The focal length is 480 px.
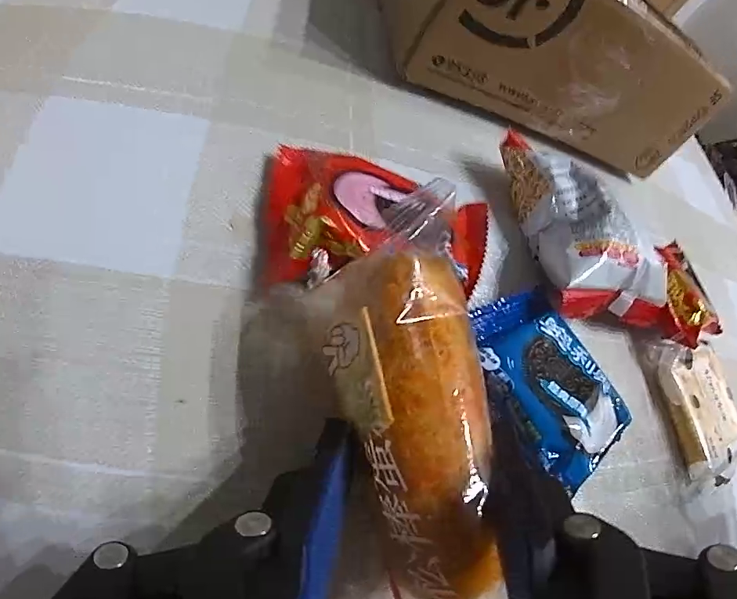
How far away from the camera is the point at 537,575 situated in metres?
0.068

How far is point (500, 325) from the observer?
0.168 m

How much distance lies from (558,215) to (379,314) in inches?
5.00

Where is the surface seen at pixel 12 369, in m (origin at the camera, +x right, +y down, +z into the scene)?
(-0.111, 0.020, 0.118)

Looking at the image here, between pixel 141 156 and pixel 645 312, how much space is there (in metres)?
0.241

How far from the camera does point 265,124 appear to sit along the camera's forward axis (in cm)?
20.4

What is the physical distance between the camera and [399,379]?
0.361ft

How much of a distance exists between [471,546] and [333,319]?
66mm

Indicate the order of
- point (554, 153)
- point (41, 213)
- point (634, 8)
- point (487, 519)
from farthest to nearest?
point (554, 153) > point (634, 8) > point (41, 213) > point (487, 519)

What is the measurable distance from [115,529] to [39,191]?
0.121m

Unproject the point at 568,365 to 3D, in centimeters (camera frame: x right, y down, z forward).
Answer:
(7.1, 2.4, 16.2)

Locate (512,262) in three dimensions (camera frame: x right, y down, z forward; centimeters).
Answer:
(6.7, -1.7, 21.8)

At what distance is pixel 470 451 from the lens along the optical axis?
0.105 m

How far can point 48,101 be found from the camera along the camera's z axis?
0.165m

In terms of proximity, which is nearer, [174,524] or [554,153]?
[174,524]

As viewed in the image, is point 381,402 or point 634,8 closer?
point 381,402

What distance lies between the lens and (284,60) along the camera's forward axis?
0.233m

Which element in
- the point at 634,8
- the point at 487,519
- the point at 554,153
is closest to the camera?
the point at 487,519

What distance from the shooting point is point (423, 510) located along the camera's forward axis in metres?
0.105

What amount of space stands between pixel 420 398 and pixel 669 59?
261 mm

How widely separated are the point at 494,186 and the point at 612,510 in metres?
0.169

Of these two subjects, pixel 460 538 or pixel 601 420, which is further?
pixel 601 420

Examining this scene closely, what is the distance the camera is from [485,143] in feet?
0.850
